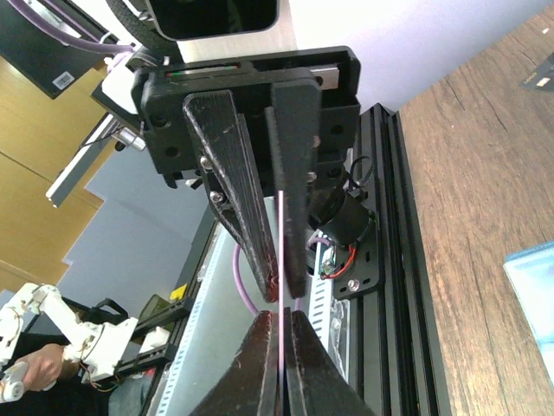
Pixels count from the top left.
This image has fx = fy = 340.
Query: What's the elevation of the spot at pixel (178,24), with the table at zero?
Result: 12.3 in
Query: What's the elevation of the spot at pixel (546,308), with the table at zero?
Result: 0.8 in
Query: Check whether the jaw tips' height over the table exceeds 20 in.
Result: no
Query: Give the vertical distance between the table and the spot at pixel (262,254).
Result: 9.8 in
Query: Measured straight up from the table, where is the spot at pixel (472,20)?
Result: 0.7 in
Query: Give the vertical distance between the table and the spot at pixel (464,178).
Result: 0.0 in
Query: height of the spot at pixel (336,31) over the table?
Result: 6.1 in
